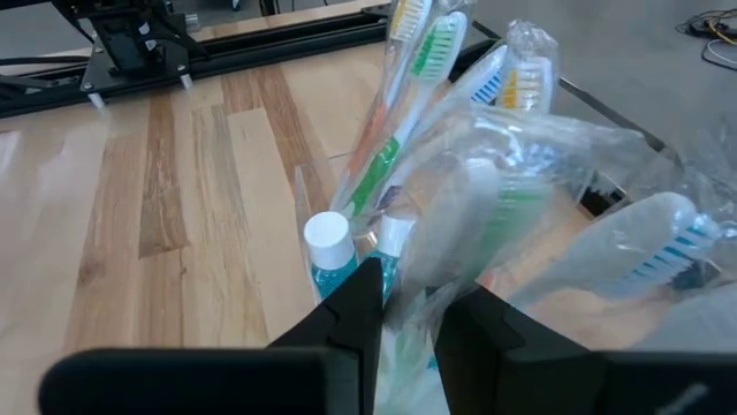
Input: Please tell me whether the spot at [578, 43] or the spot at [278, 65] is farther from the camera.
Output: the spot at [578, 43]
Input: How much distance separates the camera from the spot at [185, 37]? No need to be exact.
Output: 19 inches
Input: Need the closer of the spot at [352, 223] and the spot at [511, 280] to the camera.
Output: the spot at [352, 223]
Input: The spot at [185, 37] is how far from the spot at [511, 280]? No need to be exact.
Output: 19 inches
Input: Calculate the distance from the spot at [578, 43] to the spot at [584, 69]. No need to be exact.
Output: 14 inches
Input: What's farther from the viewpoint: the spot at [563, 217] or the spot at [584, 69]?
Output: the spot at [584, 69]
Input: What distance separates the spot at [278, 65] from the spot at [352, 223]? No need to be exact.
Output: 15 inches
